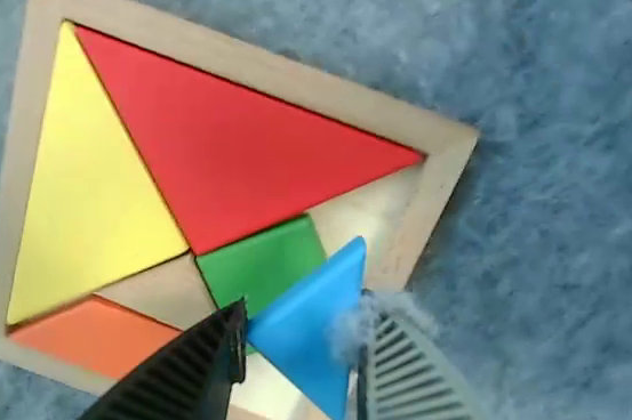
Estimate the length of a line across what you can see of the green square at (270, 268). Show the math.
True size ≈ 3.6 cm
Opposite edges: (211, 293), (322, 248)
Size in pixels = sqrt((322 - 211)^2 + (293 - 248)^2) = 120 px
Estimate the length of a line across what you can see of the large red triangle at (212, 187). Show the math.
True size ≈ 4.8 cm
Opposite edges: (190, 248), (250, 89)
Size in pixels = sqrt((250 - 190)^2 + (248 - 89)^2) = 170 px
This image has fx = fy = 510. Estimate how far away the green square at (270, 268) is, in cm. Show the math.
Depth = focal length * true size / size in pixels = 510 * 3.6 / 120 = 15.3 cm
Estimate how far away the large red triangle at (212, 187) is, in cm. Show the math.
Depth = focal length * true size / size in pixels = 510 * 4.8 / 170 = 14.4 cm
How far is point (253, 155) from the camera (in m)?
0.140
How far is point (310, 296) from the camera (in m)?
0.121
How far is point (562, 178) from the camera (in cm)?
14.1
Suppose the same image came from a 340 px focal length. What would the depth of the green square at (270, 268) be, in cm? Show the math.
Depth = focal length * true size / size in pixels = 340 * 3.6 / 120 = 10.2 cm
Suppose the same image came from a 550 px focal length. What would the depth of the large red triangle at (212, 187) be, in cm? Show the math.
Depth = focal length * true size / size in pixels = 550 * 4.8 / 170 = 15.5 cm
